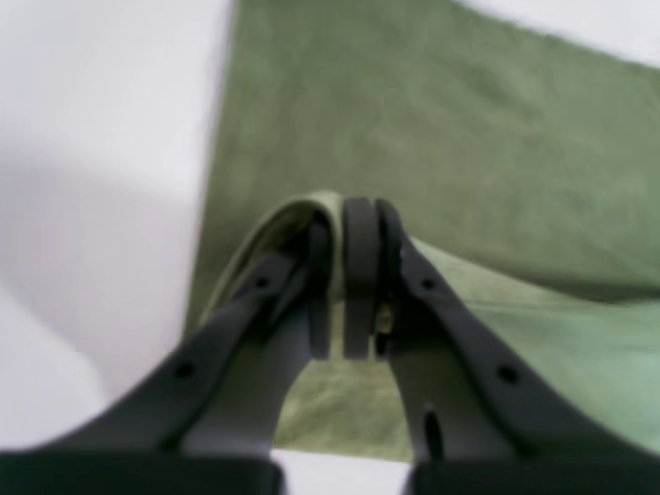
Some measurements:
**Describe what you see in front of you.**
A piece of green fabric lies on a pale, whitish surface. My dark gripper reaches in from the bottom of the view, with its fingertips at a fold in the fabric. The picture is somewhat blurry, and no other objects stand out.

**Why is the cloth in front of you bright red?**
It isn't red; it's green.

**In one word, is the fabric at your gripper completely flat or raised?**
Raised

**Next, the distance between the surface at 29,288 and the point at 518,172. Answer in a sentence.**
The segment joining the surface at 29,288 and the point at 518,172 has a length of 290 mm.

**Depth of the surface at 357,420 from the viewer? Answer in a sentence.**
Along the camera's viewing axis, the surface at 357,420 is 179 mm out.

